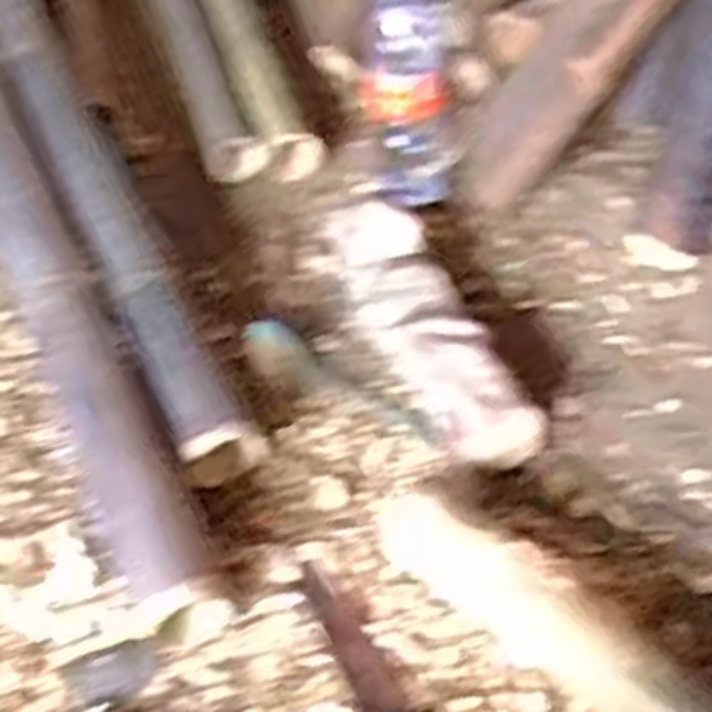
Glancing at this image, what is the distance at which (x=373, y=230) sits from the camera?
1058 mm

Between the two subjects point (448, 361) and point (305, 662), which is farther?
point (448, 361)

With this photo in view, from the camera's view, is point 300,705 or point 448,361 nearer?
point 300,705

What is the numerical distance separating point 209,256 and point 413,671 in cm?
48.0

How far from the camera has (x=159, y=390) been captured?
0.941 metres

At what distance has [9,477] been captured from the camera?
97.9 cm

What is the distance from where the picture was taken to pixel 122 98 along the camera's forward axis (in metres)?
1.334

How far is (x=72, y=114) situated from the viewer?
121.7 centimetres

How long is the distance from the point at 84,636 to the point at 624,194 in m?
0.648

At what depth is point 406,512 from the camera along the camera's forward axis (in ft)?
2.725

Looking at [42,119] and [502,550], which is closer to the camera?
[502,550]

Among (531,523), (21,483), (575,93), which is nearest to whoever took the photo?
(531,523)

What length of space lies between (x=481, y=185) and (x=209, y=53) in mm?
345

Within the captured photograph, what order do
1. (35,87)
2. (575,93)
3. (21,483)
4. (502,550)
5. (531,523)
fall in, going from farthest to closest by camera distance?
(35,87)
(575,93)
(21,483)
(531,523)
(502,550)

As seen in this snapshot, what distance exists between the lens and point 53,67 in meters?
1.290

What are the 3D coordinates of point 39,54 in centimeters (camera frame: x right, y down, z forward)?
(-33.3, -31.6, 128.2)

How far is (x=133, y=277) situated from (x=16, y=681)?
37.2 centimetres

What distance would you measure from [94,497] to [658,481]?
0.440m

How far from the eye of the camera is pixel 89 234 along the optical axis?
1067 mm

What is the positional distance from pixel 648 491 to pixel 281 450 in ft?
0.969

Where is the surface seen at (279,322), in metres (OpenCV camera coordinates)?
(-0.066, -0.028, 1.023)

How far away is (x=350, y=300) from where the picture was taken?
101.2 centimetres

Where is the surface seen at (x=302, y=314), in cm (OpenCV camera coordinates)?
(-4.8, -3.7, 105.6)
